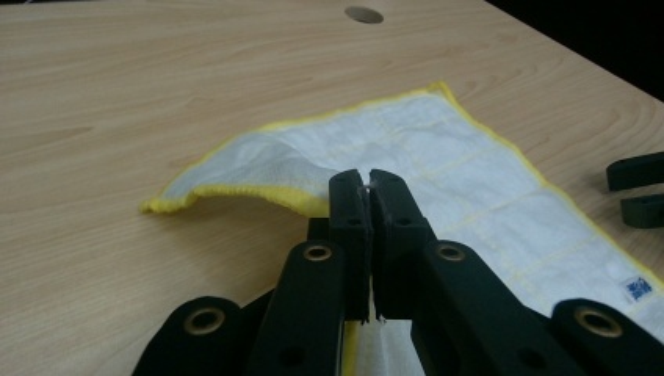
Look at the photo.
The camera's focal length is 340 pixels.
Which has the lower depth value, the point at (107, 190) or the point at (259, 77)?
point at (107, 190)
How far off is the point at (335, 196) from whoever took this picture in mm? Digits only.
95
Which object lies further away from the lens, the point at (625, 279) or the point at (578, 173)?
point at (578, 173)
